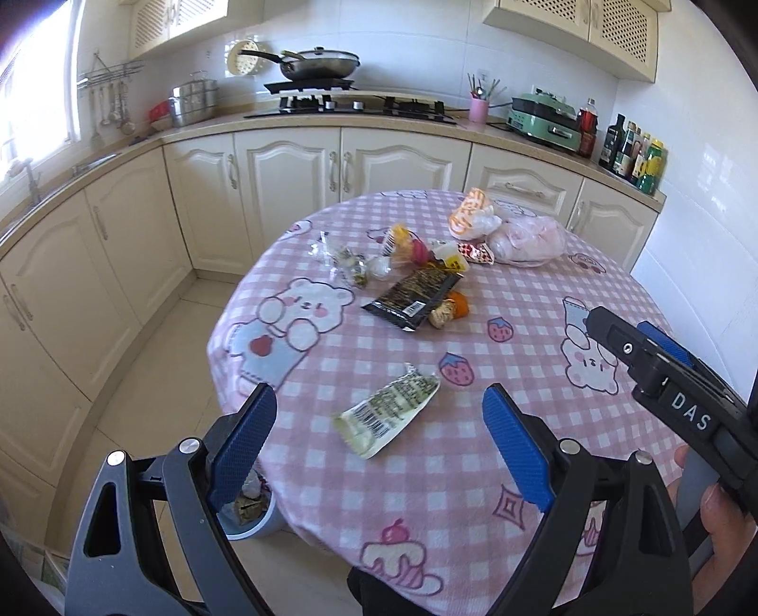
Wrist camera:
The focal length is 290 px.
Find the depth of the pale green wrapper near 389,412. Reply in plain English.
The depth of the pale green wrapper near 389,412 is 18.7 cm.
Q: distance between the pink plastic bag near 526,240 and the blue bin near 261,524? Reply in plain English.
The distance of the pink plastic bag near 526,240 from the blue bin near 261,524 is about 68.1 cm.
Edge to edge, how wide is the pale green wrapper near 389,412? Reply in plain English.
The pale green wrapper near 389,412 has a width of 3.1 cm.
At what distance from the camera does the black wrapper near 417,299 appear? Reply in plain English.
The picture puts the black wrapper near 417,299 at a depth of 26.4 cm.
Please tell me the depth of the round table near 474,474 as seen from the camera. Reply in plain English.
The distance from the camera to the round table near 474,474 is 15.7 cm.
